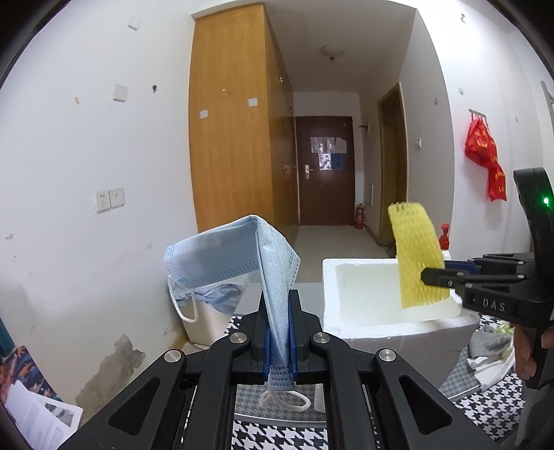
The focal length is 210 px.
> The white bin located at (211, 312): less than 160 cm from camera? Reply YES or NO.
YES
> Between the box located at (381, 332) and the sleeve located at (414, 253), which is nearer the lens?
the box
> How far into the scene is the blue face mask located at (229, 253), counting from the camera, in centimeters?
14 cm
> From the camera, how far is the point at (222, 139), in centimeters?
128 cm
